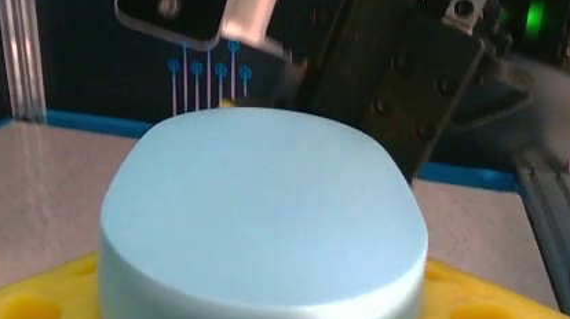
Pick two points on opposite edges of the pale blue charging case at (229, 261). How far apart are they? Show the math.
True size ~ 3.6 cm
Edges: (99, 261), (424, 261)
Size in the image = 424 - 99 = 325 px
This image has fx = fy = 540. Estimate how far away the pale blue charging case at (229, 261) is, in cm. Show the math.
Depth = focal length * true size / size in the image = 540 * 3.6 / 325 = 6.0 cm
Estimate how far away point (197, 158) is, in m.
0.072
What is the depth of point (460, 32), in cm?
15.3
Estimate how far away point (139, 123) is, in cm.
78.7
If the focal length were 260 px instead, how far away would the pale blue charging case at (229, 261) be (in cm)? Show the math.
Depth = focal length * true size / size in the image = 260 * 3.6 / 325 = 2.9 cm
